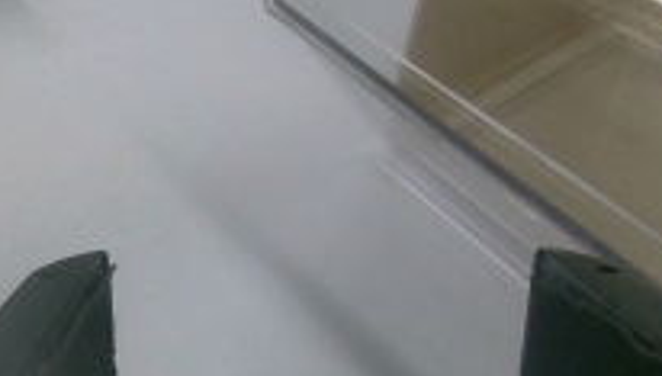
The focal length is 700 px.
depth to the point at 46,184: 25 cm
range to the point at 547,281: 10 cm
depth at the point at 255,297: 21 cm
